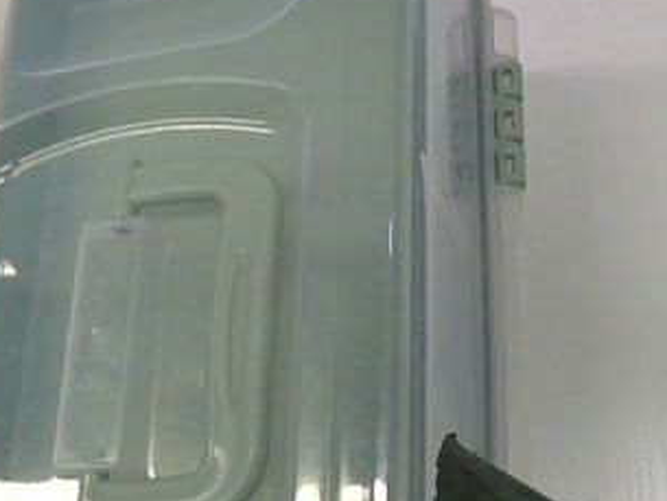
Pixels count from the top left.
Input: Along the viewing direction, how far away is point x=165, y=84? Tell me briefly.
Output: The distance from the camera to point x=165, y=84 is 30.6cm.
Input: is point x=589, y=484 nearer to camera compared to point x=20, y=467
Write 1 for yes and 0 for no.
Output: 0
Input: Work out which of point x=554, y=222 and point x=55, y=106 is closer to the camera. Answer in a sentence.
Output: Between point x=55, y=106 and point x=554, y=222, the nearer to the camera turns out to be point x=55, y=106.
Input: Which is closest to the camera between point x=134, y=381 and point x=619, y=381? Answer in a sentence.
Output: Between point x=134, y=381 and point x=619, y=381, the one closer to the camera is point x=134, y=381.
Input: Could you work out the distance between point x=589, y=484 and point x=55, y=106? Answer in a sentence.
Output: The actual distance between point x=589, y=484 and point x=55, y=106 is close to 28.8cm.
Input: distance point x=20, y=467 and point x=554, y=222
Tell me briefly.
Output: Going straight from point x=20, y=467 to point x=554, y=222 covers 30.4cm.
